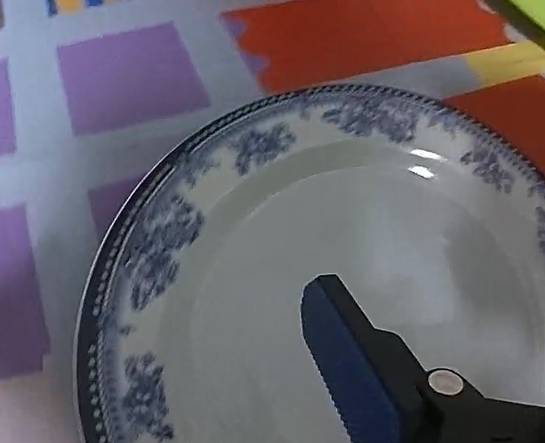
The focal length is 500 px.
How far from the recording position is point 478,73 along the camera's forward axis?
244 mm

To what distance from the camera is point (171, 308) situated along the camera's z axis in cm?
15.9

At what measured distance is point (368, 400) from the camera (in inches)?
3.28

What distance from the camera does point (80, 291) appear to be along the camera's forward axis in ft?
0.534

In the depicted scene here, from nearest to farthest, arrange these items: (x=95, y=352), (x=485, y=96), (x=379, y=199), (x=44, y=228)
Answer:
1. (x=95, y=352)
2. (x=44, y=228)
3. (x=379, y=199)
4. (x=485, y=96)

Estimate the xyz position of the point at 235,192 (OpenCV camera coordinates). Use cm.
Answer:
(-1.4, -1.1, 18.2)

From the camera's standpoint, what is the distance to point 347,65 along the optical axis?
0.230 m

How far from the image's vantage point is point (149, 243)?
16.4cm

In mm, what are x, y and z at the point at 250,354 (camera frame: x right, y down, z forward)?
(-6, 44, 164)

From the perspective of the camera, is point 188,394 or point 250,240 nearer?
point 188,394

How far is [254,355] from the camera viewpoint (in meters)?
0.164

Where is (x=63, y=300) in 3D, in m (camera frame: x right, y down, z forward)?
(-0.070, 0.029, 0.160)

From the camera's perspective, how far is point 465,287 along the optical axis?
0.616 feet

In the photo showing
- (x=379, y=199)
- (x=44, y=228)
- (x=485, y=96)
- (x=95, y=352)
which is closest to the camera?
(x=95, y=352)

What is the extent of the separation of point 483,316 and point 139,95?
0.554ft

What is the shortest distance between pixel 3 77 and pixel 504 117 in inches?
9.65

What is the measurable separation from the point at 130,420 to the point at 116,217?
68 mm

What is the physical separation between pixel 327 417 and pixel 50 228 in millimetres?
119

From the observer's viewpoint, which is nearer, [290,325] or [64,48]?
[290,325]

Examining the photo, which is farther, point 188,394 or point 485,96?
point 485,96

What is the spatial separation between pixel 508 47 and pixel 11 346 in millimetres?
290

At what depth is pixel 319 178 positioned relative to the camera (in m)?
0.194

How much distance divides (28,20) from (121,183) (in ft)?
0.364
